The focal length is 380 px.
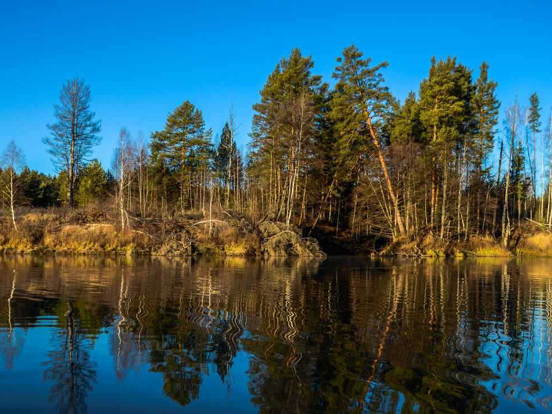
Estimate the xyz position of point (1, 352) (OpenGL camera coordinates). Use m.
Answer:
(-4.02, -2.13, -5.66)

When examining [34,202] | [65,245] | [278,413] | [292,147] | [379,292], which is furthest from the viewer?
[34,202]

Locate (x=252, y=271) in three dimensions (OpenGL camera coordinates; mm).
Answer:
(-1130, -3130, -18664)

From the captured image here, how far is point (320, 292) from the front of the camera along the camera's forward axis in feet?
39.7

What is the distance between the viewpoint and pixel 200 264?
897 inches

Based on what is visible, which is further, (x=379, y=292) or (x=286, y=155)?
(x=286, y=155)

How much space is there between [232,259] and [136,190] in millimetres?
29862

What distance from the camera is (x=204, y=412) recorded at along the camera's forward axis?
4.02 meters

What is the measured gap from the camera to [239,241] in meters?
31.8

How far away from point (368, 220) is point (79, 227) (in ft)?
85.7

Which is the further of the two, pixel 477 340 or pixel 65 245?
pixel 65 245

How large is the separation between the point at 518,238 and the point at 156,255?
3487 centimetres

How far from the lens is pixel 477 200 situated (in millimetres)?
40706

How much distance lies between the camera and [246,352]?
585cm

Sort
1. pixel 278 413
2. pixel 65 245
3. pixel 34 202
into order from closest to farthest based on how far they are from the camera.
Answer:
pixel 278 413
pixel 65 245
pixel 34 202

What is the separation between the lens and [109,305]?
9167 mm

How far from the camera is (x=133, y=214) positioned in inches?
1348

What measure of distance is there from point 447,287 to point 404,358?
919 centimetres

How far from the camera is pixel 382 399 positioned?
4.31m

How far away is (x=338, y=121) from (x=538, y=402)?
38.3 metres

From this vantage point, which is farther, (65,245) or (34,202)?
(34,202)

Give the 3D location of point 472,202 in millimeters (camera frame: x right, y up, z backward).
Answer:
(20798, 485, -40585)

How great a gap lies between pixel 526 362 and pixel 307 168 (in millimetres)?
36455
